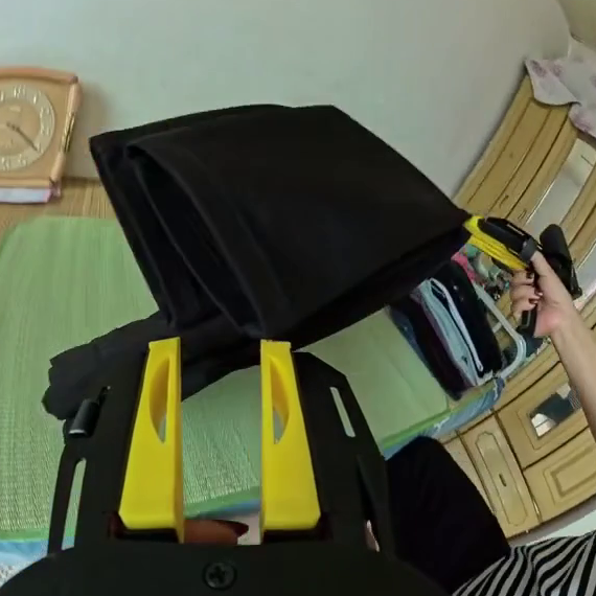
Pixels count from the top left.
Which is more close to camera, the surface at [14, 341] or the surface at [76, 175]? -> The surface at [14, 341] is nearer the lens.
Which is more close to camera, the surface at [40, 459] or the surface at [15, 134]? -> The surface at [40, 459] is nearer the lens.
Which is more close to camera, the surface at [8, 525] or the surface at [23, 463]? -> The surface at [8, 525] is nearer the lens.
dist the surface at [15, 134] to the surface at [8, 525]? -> 93.3 cm
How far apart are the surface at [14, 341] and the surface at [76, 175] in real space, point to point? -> Approximately 68.4 cm.
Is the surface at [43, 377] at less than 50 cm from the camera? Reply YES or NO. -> YES
